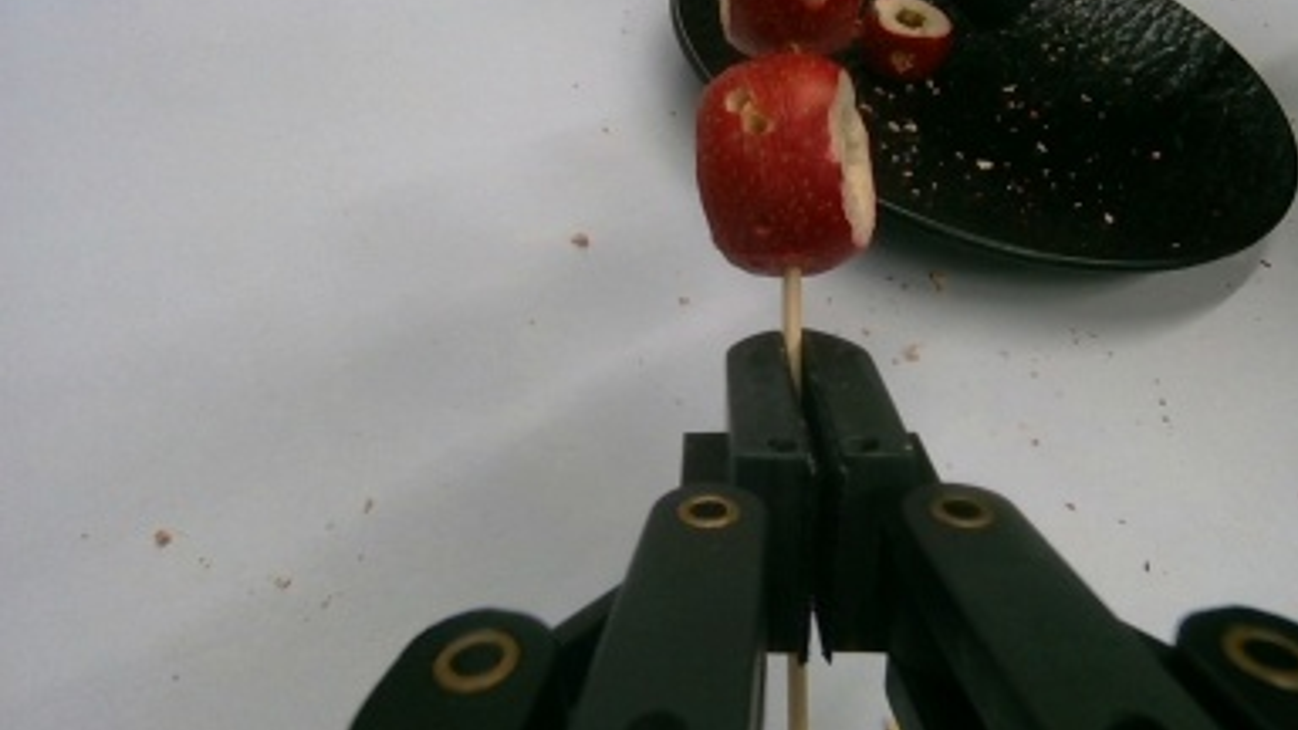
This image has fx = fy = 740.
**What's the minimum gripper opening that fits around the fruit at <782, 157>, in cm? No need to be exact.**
2

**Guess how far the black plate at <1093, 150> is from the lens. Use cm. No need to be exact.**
24

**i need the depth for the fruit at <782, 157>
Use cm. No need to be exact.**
9

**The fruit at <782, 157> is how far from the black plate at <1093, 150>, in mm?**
192

